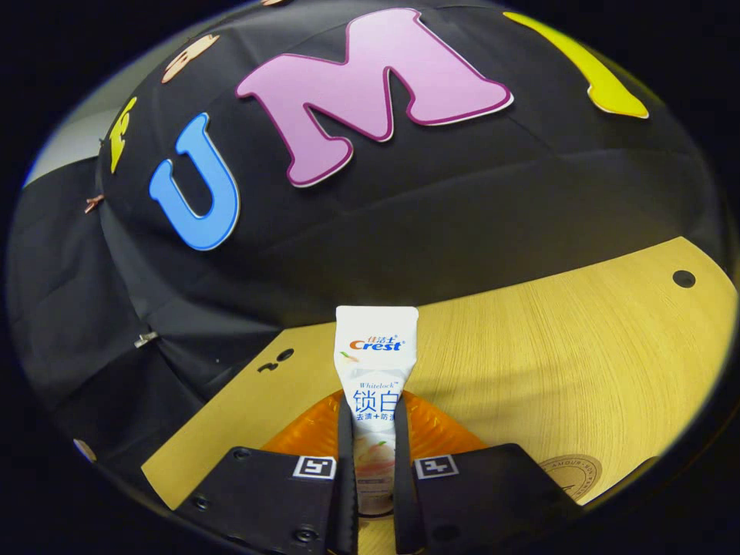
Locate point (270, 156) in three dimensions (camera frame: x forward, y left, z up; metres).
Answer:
(0.363, 0.172, 0.240)

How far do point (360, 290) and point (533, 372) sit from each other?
371mm

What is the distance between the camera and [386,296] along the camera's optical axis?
509mm

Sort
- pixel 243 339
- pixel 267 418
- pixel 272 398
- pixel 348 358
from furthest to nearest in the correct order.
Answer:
pixel 243 339, pixel 272 398, pixel 267 418, pixel 348 358

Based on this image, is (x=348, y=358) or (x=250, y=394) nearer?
(x=348, y=358)

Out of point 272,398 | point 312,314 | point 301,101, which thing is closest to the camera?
point 301,101

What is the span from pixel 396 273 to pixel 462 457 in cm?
41.2

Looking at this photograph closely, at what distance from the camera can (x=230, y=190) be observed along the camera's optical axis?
414 millimetres

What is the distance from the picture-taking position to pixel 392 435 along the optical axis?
0.097 meters

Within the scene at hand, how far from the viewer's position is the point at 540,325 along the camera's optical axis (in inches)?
11.14

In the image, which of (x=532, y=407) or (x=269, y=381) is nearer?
(x=532, y=407)

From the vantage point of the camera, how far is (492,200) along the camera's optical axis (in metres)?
0.329

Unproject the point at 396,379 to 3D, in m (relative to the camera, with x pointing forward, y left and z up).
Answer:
(0.119, -0.014, -0.060)

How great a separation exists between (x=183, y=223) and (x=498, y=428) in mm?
755

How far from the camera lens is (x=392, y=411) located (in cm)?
10.8

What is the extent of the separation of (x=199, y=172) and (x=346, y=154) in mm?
343

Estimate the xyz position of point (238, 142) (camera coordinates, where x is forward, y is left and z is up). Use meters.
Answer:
(0.354, 0.245, 0.288)

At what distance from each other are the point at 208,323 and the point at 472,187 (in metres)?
0.869

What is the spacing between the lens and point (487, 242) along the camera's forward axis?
373 millimetres

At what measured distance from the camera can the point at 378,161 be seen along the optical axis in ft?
1.112

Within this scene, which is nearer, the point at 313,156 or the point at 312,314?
the point at 313,156

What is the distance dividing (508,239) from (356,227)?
25.7 cm

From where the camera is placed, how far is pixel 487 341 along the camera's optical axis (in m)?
0.314
